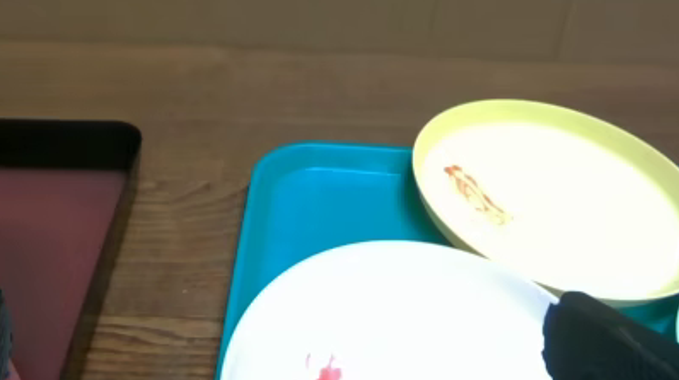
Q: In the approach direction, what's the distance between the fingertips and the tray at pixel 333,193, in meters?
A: Something like 0.261 m.
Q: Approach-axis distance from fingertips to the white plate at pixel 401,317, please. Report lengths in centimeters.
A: Still 14.6 cm.
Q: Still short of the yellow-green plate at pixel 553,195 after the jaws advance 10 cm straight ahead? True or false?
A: true
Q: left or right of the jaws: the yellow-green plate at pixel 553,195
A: The answer is right.
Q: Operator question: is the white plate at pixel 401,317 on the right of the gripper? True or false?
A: true
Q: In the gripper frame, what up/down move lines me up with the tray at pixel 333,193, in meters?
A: The up/down offset of the tray at pixel 333,193 from the tool axis, in the tool frame, is 0.147 m down.
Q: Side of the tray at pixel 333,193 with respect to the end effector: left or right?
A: Hmm, right.
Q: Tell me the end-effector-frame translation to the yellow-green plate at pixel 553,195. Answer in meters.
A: You'd move 0.192 m to the right, 0.145 m down and 0.255 m forward.
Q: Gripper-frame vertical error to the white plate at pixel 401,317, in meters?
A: The TCP, moving up or down in the end effector's frame to center on the white plate at pixel 401,317, needs to go 0.150 m down.
